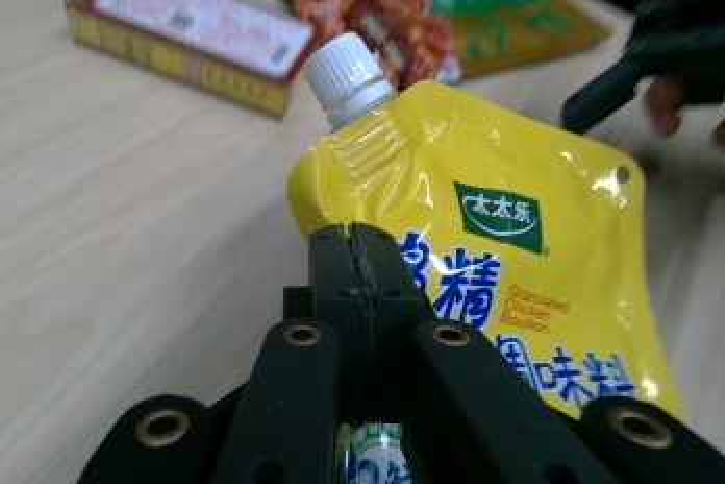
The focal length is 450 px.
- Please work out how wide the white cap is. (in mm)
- 21 mm
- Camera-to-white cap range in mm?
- 139 mm
